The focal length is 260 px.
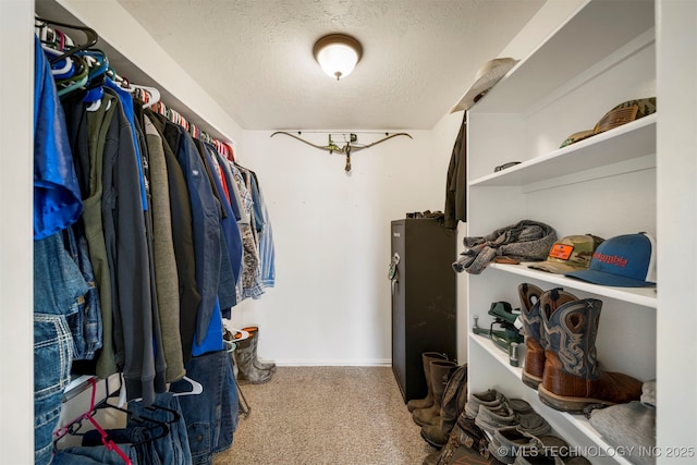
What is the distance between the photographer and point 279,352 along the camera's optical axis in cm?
247

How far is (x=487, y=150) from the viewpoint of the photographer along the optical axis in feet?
4.05

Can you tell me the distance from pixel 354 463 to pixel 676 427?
1443 mm

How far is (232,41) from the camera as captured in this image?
1.35 m

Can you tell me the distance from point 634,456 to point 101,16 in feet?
7.25

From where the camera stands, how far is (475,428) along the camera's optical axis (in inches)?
45.0

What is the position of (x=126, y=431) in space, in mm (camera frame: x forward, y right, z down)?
(917, -795, 715)

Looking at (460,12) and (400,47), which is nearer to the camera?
(460,12)

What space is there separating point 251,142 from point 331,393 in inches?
92.1

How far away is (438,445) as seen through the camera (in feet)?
4.78

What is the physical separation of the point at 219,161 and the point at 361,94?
1132mm

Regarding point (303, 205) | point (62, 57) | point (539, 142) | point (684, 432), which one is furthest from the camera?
point (303, 205)

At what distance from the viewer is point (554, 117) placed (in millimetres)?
1071

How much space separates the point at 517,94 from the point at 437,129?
52.6 inches

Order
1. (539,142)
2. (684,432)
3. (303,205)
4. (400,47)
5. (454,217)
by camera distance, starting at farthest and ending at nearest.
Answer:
(303,205) > (454,217) > (400,47) > (539,142) > (684,432)

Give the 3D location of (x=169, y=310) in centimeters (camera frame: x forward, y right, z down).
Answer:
(78, -55, 24)

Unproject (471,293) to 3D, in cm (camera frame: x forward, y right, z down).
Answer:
(123, 59, 29)

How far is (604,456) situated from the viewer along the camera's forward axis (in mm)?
879

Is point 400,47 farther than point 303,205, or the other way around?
point 303,205

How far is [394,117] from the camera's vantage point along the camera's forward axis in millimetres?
2209

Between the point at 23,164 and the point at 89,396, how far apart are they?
112 centimetres

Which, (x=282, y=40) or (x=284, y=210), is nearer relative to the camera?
(x=282, y=40)

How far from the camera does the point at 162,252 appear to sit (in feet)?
2.59
